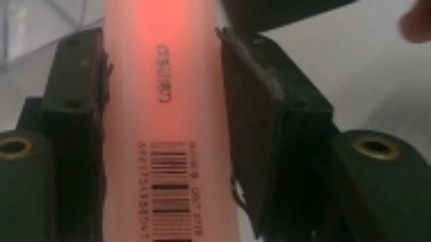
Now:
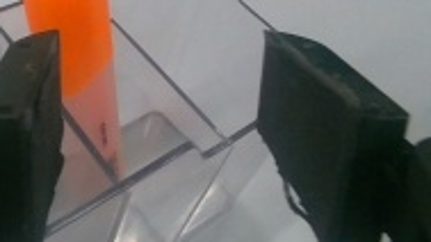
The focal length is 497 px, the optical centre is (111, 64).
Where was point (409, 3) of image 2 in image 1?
out of view
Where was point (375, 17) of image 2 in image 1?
out of view
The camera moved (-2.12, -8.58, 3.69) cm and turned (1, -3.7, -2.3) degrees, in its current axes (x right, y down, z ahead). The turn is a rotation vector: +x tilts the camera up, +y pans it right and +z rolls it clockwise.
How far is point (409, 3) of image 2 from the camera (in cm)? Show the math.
In image 1: out of view, so can't triangulate
Depth: about 34.5 cm
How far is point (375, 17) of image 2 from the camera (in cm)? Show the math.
In image 1: out of view, so can't triangulate
Depth: about 32.9 cm
